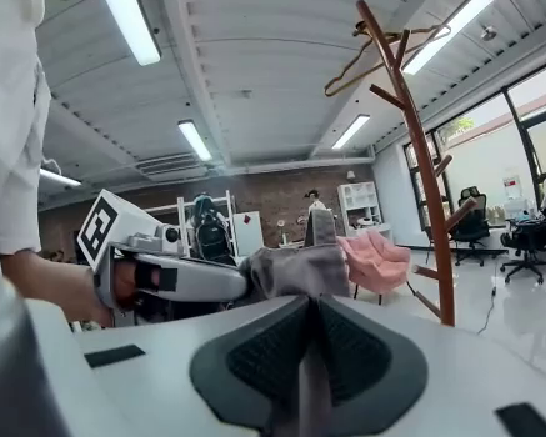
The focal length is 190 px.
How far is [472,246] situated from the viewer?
1868 millimetres

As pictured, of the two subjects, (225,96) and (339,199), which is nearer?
(225,96)

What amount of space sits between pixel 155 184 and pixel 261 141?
279.7 centimetres

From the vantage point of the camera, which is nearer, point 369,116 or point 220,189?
point 369,116

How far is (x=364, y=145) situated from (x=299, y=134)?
6.556ft

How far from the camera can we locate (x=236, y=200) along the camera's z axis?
4.522 m

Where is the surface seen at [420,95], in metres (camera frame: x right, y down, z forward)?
(2.420, -2.143, 2.196)

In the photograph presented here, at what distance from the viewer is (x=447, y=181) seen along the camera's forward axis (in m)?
2.684

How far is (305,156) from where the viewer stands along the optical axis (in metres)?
4.667

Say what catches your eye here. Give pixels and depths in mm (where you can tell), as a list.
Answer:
- wire hanger (357, 75)
- coat stand (429, 167): 296 mm

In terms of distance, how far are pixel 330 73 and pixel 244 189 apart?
3143 mm

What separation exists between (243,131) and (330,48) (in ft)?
7.123

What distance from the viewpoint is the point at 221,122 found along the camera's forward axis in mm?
3018

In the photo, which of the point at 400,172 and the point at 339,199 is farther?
the point at 339,199

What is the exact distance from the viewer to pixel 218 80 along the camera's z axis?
2041mm

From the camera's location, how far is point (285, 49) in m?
1.626

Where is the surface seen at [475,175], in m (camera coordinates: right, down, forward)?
(3.491, -0.736, 2.060)

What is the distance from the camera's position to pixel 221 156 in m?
4.095
